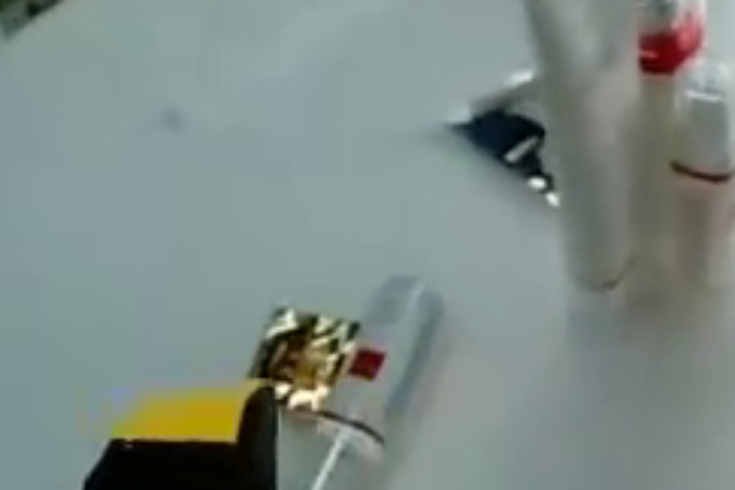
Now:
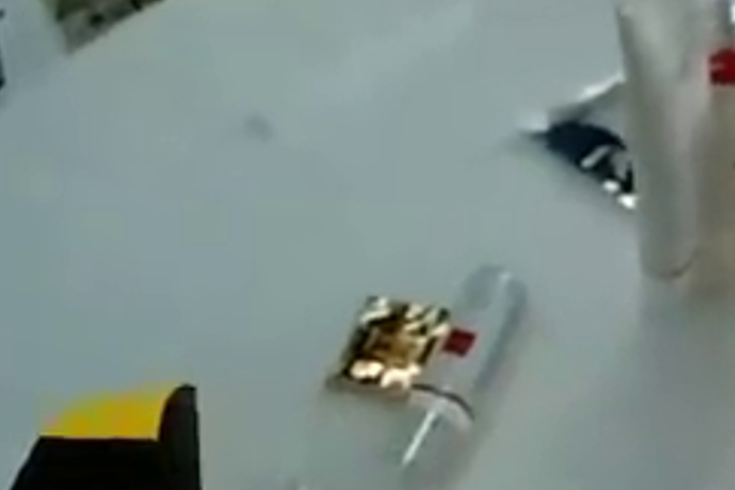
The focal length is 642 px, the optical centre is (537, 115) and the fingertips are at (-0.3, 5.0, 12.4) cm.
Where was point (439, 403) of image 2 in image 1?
[345, 432]
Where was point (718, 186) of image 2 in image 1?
[651, 185]
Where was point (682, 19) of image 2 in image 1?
out of view
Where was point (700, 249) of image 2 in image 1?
[635, 257]
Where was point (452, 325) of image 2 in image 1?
[360, 343]
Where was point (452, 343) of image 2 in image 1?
[359, 365]
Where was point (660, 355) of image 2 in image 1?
[594, 372]
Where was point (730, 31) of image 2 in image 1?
[663, 11]
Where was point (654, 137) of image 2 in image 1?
[576, 132]
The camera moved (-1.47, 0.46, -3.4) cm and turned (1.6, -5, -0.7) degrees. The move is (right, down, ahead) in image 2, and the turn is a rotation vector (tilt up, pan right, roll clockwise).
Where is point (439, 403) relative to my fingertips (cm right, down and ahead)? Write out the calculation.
In image 1: (345, 432)
Lens distortion: too large to triangulate
Depth ≈ 27.7 cm
Right of the camera ≈ -4.6 cm
Down from the camera ≈ 13.5 cm
From the fingertips = (right, down, depth) − fingertips = (-4.6, 13.5, 27.7) − (-0.3, 5.0, 12.4) = (-4.3, 8.5, 15.3) cm
Between the fingers? no
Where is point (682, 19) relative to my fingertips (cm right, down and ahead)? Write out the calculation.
In image 1: out of view, so can't triangulate
Depth ≈ 25.1 cm
Right of the camera = (x − centre x) × depth ÷ focal length = (682 − 537) × 25.1 ÷ 642 = 5.7 cm
Down from the camera = (y − centre y) × depth ÷ focal length = (19 − 115) × 25.1 ÷ 642 = -3.8 cm
From the fingertips = (right, down, depth) − fingertips = (5.7, -3.8, 25.1) − (-0.3, 5.0, 12.4) = (6.0, -8.8, 12.7) cm
Between the fingers? no
